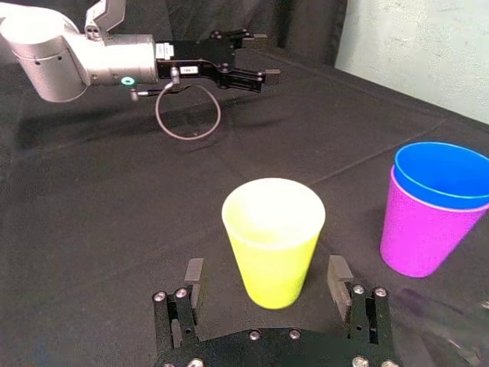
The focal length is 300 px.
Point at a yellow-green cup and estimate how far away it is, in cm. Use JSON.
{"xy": [273, 217], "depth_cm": 21.5}
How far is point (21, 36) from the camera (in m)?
0.303
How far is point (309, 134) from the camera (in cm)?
42.2
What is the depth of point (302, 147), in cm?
39.6
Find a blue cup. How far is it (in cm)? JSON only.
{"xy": [445, 175], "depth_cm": 22.6}
